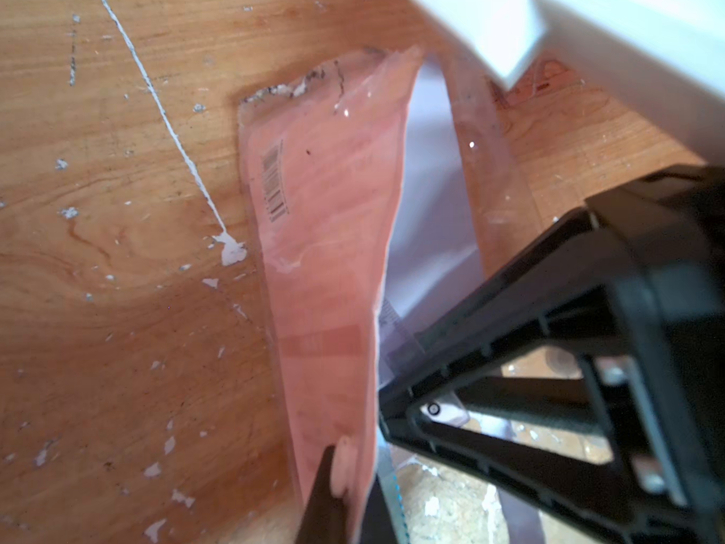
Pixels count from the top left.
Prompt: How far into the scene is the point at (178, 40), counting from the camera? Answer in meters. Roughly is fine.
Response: 0.15m

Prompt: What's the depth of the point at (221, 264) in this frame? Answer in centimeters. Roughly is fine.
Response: 14cm

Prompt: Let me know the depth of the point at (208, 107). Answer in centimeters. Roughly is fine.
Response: 15cm

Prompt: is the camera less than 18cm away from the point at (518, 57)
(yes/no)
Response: yes

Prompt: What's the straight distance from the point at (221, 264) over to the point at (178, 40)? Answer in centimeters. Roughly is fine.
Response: 10cm

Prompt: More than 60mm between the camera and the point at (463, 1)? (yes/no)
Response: yes

